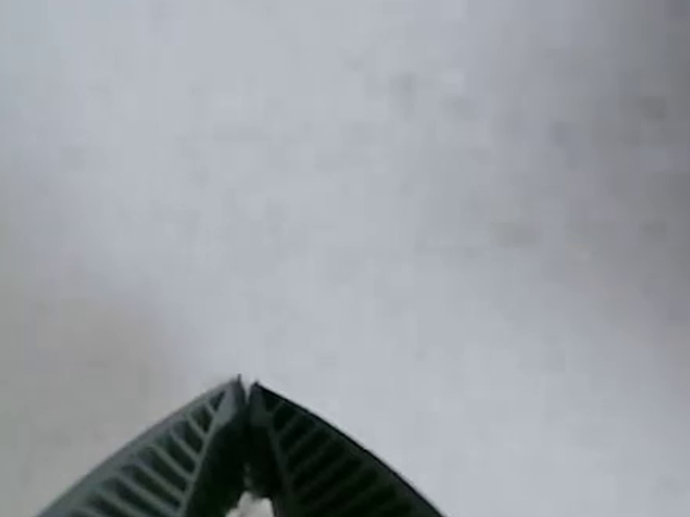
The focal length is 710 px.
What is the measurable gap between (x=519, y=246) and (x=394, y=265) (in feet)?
0.105

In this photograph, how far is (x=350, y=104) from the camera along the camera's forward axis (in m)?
0.196

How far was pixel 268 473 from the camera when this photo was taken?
0.370 ft

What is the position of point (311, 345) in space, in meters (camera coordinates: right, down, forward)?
(-0.009, 0.024, 0.198)

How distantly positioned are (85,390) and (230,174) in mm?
80

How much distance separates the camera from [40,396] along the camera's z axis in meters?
0.214

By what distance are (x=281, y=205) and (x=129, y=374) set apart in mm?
68

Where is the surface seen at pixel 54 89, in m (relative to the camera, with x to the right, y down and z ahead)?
(-0.090, -0.052, 0.215)

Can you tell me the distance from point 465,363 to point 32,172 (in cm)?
14.2

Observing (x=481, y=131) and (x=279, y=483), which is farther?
(x=481, y=131)

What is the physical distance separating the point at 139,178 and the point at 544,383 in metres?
0.127

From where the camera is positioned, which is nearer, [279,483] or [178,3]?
[279,483]

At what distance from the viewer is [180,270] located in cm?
20.6

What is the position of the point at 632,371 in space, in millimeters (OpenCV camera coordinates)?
(71, 28, 182)

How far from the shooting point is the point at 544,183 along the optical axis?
186 millimetres

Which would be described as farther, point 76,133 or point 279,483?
point 76,133

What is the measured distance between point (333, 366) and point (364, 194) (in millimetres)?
48

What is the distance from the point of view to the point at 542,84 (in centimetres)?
18.6

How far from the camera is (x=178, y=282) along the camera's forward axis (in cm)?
20.6

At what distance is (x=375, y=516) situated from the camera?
0.313 feet

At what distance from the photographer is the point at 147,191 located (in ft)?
0.683
